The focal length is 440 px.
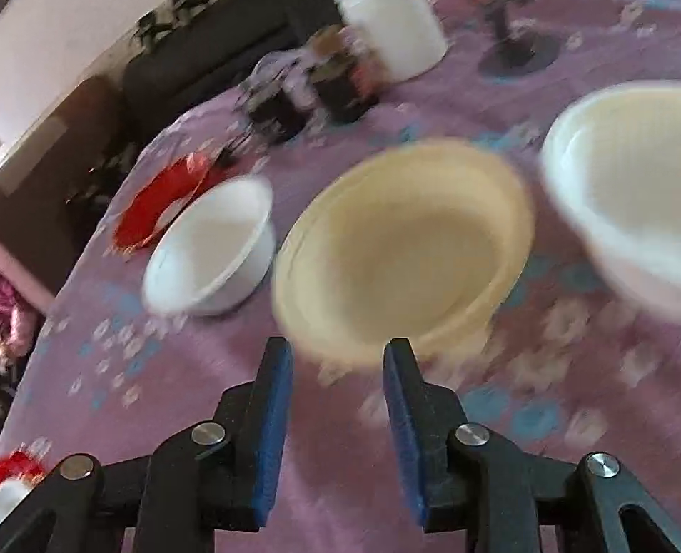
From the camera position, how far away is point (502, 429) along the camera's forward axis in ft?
0.601

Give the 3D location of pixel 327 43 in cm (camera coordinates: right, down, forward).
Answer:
(-1.2, -22.5, 38.2)

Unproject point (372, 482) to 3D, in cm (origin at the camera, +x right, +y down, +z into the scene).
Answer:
(1.6, 10.2, 19.8)

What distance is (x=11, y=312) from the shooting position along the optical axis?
4.646 feet

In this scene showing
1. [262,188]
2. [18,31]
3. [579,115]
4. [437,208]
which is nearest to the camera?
[579,115]

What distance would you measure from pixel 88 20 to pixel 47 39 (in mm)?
275

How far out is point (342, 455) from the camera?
216mm

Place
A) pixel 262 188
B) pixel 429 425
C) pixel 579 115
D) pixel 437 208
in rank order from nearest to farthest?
pixel 429 425, pixel 579 115, pixel 437 208, pixel 262 188

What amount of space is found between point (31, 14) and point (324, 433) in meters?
2.280

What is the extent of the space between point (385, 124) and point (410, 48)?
0.096 metres

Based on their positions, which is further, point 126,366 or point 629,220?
point 126,366

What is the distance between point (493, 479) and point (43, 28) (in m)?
2.337

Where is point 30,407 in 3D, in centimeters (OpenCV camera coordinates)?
(-35.6, 16.2, 40.0)

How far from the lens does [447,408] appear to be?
88 mm

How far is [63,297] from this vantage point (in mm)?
530

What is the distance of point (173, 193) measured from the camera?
1.789ft

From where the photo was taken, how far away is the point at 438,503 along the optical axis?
0.066 m

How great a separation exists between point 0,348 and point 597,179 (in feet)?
6.690

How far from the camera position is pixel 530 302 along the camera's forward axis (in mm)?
215

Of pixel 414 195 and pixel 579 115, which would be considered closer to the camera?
pixel 579 115

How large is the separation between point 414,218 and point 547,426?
0.512 feet

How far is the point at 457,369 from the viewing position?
0.702ft

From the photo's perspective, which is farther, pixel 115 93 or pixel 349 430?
pixel 115 93
